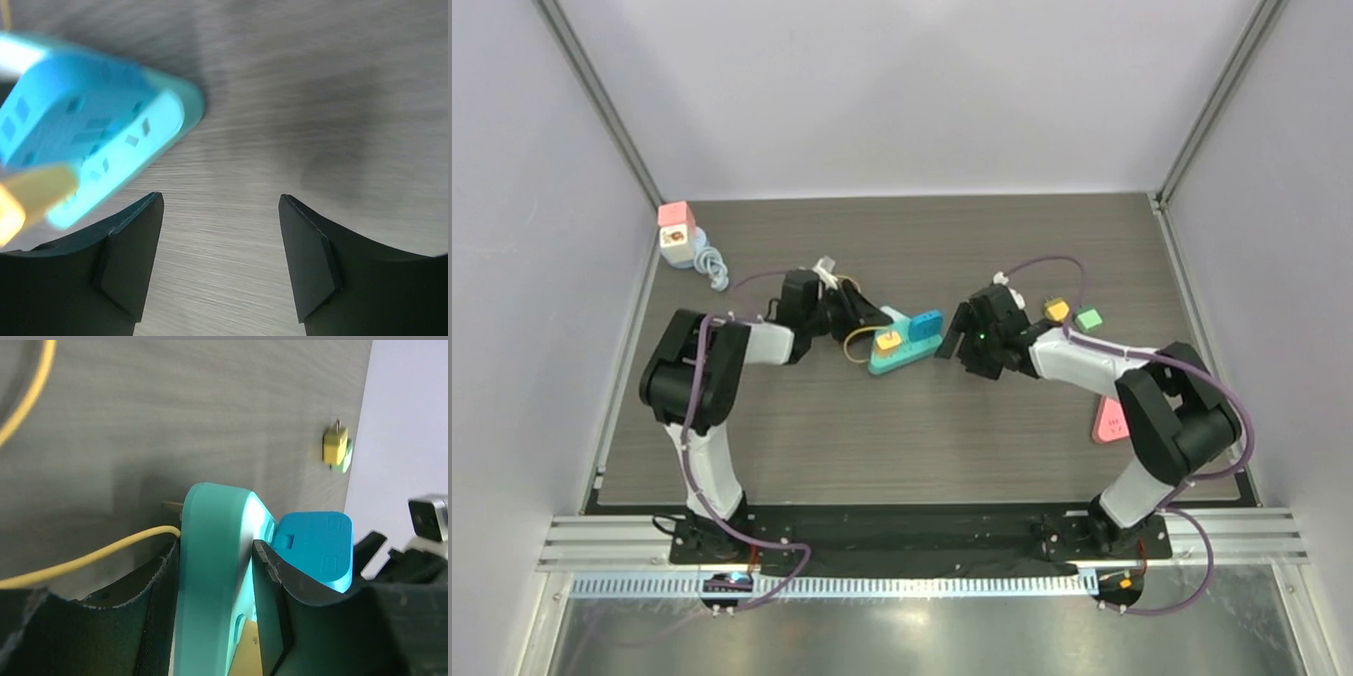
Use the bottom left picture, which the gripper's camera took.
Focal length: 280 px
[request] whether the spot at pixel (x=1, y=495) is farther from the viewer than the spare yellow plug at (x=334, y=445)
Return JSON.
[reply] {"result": false}
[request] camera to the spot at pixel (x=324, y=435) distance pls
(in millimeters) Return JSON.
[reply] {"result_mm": 400}
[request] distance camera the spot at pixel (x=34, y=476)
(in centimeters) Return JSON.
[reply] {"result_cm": 10.1}
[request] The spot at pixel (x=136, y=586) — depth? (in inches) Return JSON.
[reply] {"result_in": 3.3}
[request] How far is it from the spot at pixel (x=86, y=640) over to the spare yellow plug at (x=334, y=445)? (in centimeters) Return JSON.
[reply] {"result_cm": 41.4}
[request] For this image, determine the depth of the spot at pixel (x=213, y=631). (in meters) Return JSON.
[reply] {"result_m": 0.130}
